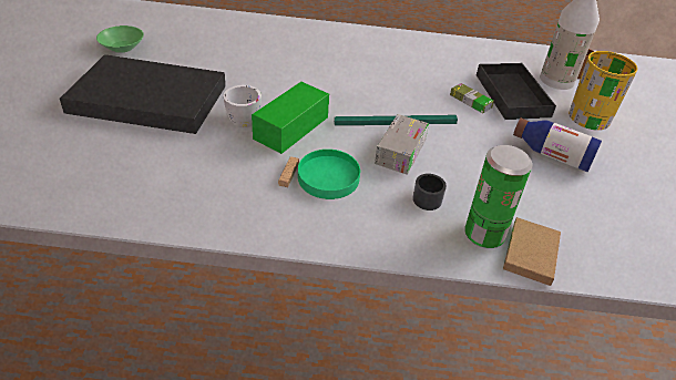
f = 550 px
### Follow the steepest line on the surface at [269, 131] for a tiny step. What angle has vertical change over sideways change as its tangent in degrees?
89 deg

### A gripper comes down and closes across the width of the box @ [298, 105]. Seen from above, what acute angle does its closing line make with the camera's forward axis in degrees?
55 deg

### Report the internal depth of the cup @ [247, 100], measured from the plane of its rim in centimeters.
5 cm

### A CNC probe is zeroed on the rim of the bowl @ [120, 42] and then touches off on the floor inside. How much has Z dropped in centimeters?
2 cm

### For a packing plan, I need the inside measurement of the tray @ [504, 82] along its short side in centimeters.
8 cm

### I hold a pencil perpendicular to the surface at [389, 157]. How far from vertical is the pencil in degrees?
90 deg

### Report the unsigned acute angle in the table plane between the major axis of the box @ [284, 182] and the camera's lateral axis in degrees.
76 deg

